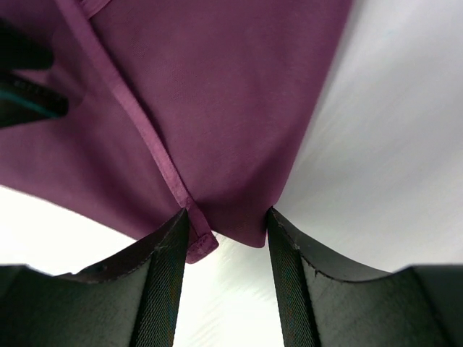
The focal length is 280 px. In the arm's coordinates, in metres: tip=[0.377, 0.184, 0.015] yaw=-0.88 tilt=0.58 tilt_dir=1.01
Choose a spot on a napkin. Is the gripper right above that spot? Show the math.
Napkin: pixel (218, 87)
Where the gripper would land: (226, 213)
Offset right in the picture ≈ -0.004 m
Offset up in the picture ≈ 0.064 m
Picture right, in the arm's axes = (cos(yaw), sin(yaw)) = (cos(-0.88), sin(-0.88)) = (0.637, -0.771)
Picture up, in the arm's axes = (-sin(yaw), cos(yaw)) = (0.771, 0.637)
Move = offset right × picture right + offset up × picture up = -0.004 × (0.637, -0.771) + 0.064 × (0.771, 0.637) = (0.047, 0.044) m
Goal = tip + move = (0.377, 0.184) + (0.047, 0.044) = (0.424, 0.228) m
Distance to move = √(0.047² + 0.044²) = 0.064 m
Lined up (within 0.02 m)? 0.064 ≥ 0.02, so no
